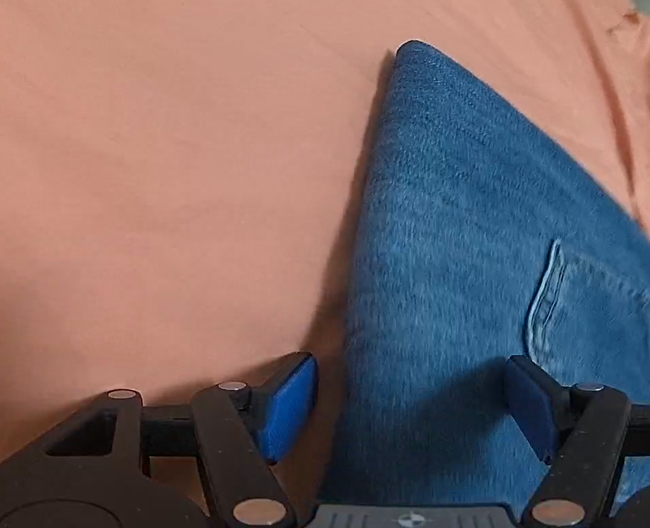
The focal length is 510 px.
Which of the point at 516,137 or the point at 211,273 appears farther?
the point at 516,137

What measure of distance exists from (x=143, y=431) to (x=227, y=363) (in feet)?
0.104

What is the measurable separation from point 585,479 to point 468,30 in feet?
0.800

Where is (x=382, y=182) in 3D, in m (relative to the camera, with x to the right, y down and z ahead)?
(0.017, -0.024, 0.151)

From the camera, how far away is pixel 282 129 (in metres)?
0.139

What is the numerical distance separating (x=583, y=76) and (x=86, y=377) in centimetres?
43.0

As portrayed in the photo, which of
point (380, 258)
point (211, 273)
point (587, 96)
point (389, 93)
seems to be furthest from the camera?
point (587, 96)

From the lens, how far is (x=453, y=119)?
0.173 meters

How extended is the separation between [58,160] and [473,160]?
0.133 metres

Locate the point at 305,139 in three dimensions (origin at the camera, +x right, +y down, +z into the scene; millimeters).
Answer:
(-6, -35, 144)

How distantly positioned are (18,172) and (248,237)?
0.058 m

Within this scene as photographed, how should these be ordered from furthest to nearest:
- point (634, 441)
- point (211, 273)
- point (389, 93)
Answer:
1. point (389, 93)
2. point (211, 273)
3. point (634, 441)

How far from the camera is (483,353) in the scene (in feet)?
0.479

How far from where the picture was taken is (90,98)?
0.103 meters

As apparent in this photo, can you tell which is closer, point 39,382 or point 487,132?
point 39,382

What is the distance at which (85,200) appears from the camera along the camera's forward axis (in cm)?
9.8

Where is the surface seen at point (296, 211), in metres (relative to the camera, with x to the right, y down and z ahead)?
(-0.008, -0.014, 0.136)

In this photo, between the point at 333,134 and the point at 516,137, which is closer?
the point at 333,134

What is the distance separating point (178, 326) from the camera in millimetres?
109

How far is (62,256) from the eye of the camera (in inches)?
3.65

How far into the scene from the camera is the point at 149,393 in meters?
0.103

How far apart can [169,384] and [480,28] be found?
250mm

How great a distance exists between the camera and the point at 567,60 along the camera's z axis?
359mm
